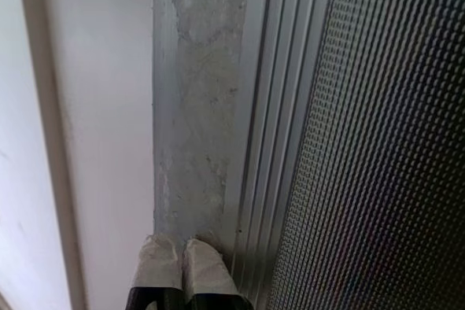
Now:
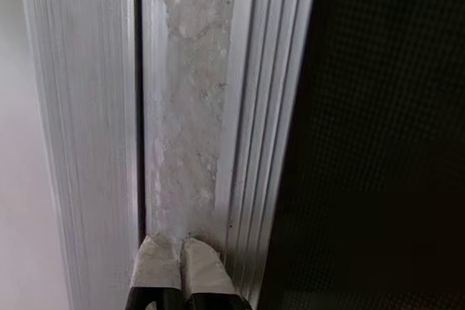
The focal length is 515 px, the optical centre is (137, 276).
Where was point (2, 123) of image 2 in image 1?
[141, 75]
